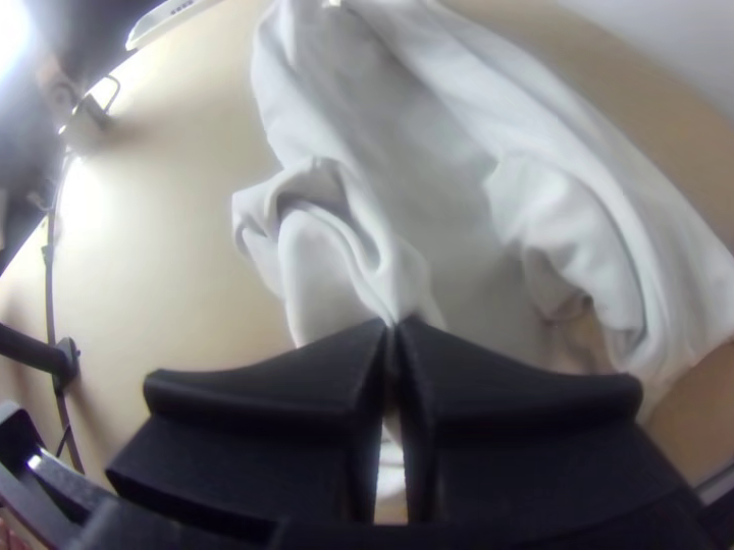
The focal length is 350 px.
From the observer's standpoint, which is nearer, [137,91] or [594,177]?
[594,177]

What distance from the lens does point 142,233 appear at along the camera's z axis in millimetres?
278

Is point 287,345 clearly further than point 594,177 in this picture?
Yes

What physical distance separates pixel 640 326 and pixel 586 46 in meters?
0.347

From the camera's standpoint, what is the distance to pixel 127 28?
2.174 feet

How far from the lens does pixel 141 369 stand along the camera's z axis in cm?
22.6

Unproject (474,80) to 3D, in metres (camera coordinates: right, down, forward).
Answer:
(0.085, -0.154, 0.239)

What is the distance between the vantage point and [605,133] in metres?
0.208

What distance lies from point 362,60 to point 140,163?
27.0 centimetres

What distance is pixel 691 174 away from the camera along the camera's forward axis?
0.660 feet

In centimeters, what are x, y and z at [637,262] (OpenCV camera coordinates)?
(13.8, -0.2, 14.1)

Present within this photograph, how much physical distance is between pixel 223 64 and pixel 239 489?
19.09 inches

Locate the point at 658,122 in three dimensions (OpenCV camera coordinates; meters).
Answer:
(0.282, -0.140, 0.227)

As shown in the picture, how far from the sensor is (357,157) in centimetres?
23.4

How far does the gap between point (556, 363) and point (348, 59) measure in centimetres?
30.6

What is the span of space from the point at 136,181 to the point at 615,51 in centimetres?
57.6

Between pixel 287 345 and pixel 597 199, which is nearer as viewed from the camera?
pixel 597 199

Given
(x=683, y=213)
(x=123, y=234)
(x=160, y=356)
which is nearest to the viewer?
(x=683, y=213)

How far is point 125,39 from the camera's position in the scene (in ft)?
1.858

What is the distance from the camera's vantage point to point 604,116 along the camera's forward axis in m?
0.239

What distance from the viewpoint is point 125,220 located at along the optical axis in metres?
0.291

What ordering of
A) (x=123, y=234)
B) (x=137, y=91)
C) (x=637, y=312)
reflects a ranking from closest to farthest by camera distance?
(x=637, y=312)
(x=123, y=234)
(x=137, y=91)

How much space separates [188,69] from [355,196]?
1.466 feet
